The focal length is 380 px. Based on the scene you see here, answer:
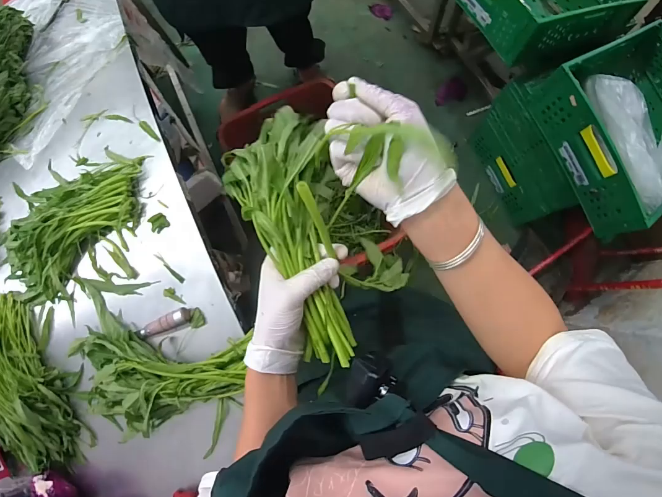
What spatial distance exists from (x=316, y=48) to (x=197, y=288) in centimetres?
104.5

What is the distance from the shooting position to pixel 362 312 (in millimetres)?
586

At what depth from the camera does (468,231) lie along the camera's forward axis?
11.16 inches

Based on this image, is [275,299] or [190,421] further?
[190,421]

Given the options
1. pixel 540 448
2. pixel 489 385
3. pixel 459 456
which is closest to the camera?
pixel 540 448

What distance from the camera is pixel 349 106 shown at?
28.0 centimetres

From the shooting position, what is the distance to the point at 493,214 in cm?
131.7

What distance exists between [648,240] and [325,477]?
1.519 metres

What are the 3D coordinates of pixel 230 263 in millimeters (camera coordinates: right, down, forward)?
(-191, 29, 713)

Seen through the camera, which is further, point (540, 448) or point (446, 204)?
point (446, 204)

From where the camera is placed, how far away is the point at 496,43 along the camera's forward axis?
83.9cm

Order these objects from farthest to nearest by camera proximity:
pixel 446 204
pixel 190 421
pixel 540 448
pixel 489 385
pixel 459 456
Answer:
pixel 190 421 → pixel 489 385 → pixel 446 204 → pixel 459 456 → pixel 540 448

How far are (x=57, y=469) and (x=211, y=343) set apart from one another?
1.759 feet

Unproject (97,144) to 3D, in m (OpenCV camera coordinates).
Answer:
(-0.446, -0.203, 0.615)

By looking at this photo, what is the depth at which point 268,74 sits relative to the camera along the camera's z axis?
145.5cm

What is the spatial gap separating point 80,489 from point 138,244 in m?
0.589

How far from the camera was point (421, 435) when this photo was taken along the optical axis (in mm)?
243

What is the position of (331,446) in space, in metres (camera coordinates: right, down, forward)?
(0.004, 0.181, 0.315)

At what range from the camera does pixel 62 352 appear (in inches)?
23.19

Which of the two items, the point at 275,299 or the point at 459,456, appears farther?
the point at 275,299

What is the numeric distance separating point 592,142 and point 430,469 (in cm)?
78.7

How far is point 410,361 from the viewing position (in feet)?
1.196

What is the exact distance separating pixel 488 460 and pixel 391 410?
0.079 m
